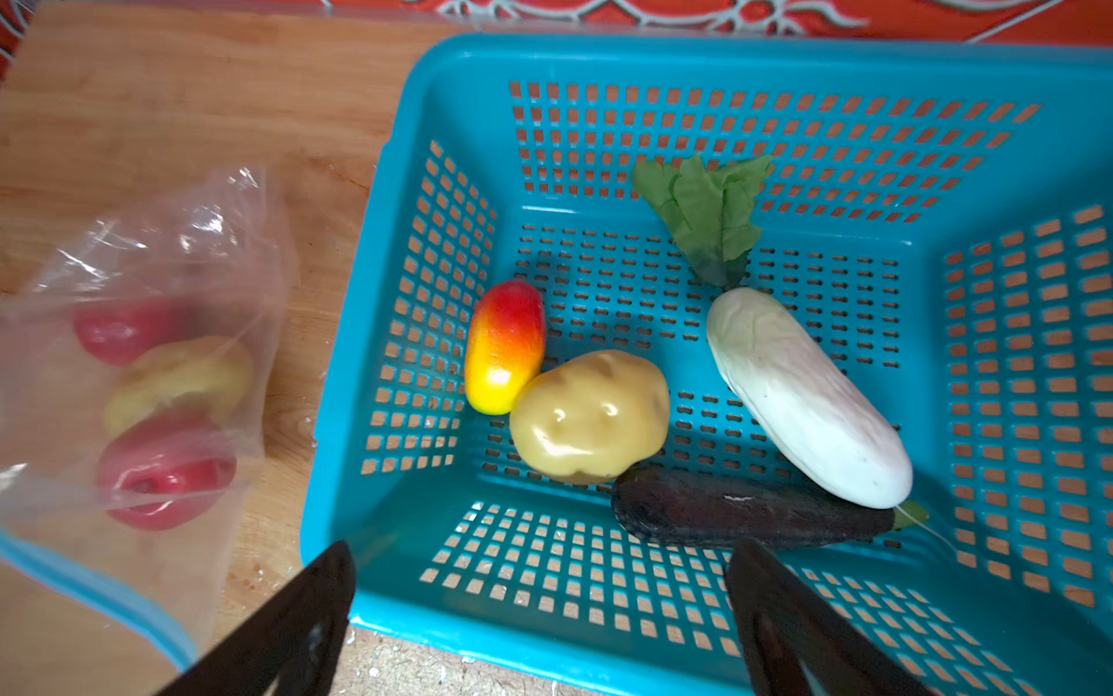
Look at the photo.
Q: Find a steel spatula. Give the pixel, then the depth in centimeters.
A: No steel spatula in view
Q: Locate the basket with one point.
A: (x=428, y=65)
